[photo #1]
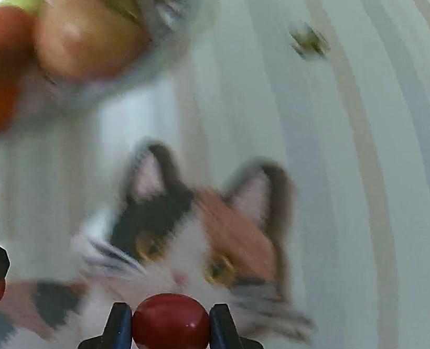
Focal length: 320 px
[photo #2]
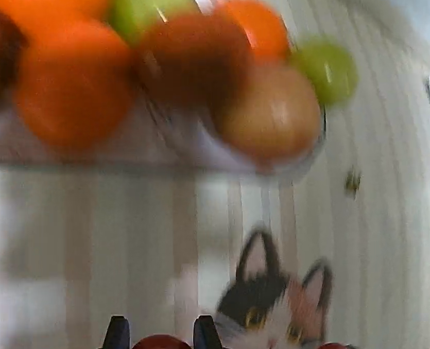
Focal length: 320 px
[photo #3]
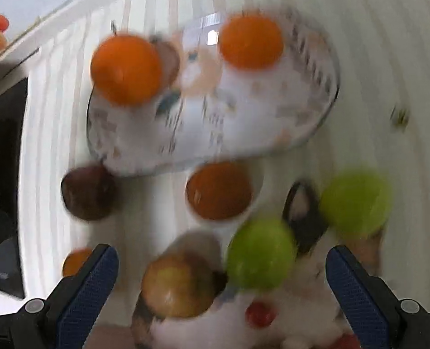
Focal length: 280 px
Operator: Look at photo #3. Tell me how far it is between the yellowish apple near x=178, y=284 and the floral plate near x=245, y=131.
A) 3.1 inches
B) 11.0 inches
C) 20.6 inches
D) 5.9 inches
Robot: D
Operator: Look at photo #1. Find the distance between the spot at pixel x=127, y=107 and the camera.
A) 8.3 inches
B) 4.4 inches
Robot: A
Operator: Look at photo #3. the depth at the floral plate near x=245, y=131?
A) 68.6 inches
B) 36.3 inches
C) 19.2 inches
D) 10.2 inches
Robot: D
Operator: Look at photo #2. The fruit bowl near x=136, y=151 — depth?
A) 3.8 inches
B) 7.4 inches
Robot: B
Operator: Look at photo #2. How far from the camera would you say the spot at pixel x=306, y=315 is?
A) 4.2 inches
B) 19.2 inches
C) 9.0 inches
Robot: C
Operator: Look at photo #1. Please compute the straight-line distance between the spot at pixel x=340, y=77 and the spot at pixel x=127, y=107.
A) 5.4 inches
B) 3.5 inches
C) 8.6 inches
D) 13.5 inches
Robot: A
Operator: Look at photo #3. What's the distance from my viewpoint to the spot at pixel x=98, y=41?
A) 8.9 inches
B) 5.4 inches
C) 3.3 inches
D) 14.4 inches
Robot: D
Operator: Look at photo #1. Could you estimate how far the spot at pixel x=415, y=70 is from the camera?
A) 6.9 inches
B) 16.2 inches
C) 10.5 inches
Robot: A
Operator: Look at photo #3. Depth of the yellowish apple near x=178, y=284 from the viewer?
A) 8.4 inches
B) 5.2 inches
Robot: A
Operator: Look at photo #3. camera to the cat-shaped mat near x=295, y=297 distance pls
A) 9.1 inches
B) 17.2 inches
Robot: A
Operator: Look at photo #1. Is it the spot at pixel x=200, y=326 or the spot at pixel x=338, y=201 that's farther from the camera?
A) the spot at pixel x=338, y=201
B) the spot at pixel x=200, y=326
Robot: A
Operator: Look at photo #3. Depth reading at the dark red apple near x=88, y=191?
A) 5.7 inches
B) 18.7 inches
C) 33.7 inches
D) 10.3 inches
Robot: D
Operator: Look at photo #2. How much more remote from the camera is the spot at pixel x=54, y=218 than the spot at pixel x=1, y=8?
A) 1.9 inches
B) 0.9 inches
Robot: A
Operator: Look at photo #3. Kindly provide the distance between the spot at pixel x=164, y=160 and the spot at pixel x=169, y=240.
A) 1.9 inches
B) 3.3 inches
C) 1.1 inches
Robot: B
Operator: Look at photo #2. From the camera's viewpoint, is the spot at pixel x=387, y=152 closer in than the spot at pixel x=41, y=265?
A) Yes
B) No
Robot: B
